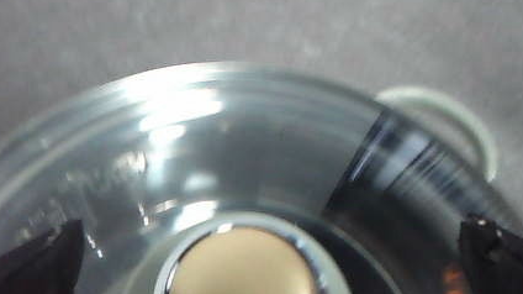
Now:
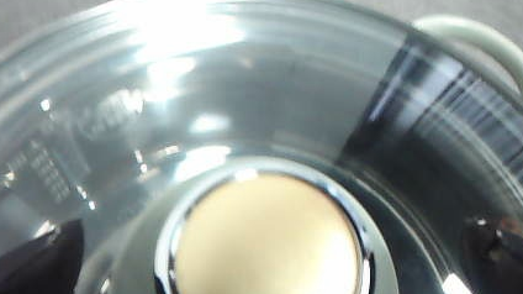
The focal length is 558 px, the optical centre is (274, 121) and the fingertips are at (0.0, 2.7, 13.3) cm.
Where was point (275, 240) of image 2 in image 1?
[248, 282]
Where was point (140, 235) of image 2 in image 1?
[140, 278]
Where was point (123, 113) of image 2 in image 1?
[128, 173]
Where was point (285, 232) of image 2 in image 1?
[257, 276]
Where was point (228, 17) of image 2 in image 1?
[219, 92]
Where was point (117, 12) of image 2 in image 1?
[126, 90]
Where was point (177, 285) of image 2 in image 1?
out of view
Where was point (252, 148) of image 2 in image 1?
[239, 204]
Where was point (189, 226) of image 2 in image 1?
[180, 270]
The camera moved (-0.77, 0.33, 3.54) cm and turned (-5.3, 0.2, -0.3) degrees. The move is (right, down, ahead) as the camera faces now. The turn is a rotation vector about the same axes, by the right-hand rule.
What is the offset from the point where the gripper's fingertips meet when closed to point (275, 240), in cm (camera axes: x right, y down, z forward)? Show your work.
Same point in image 1: (248, 282)
Lens distortion: small
Without the rotation = (248, 282) rotated by (5.3, -0.2, 0.3) degrees = (246, 227)
Shift in x = 246 - 275 = -29 px
Pixels from centre = 246 - 274 = -28 px
Depth = (focal length * move right - pixels from centre * move ahead) / shift = (558 * (-0.77) - (-28) * 3.54) / (-29) = (-429.66 - (-99.12)) / (-29) = -330.54 / (-29) = 11.4 cm
Right of the camera = (x - centre x) * depth / focal length = (275 - 274) * 11.4 / 558 = 0.0 cm
Down from the camera = (y - centre y) * depth / focal length = (240 - 121) * 11.4 / 558 = 2.4 cm
From the fingertips = (right, down, depth) - fingertips = (0.0, 2.4, 11.4) - (0.0, 2.7, 13.3) = (0.0, -0.3, -1.9) cm
Is that point where the fingertips would close? yes
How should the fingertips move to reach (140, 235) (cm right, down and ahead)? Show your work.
Same point in image 1: (140, 278)
Lens distortion: small
Without the rotation = (140, 278) rotated by (5.3, -0.2, 0.3) degrees = (140, 223)
Shift in y = 223 - 235 = -12 px
Pixels from centre = 223 - 121 = 102 px
Depth = (focal length * move down - pixels from centre * move ahead) / shift = (558 * 0.33 - 102 * 3.54) / (-12) = (184.14 - 361.08) / (-12) = -176.94 / (-12) = 14.7 cm
Right of the camera = (x - centre x) * depth / focal length = (140 - 274) * 14.7 / 558 = -3.5 cm
Down from the camera = (y - centre y) * depth / focal length = (235 - 121) * 14.7 / 558 = 3.0 cm
From the fingertips = (right, down, depth) - fingertips = (-3.5, 3.0, 14.7) - (0.0, 2.7, 13.3) = (-3.5, 0.3, 1.4) cm
Is that point where the fingertips would close? maybe
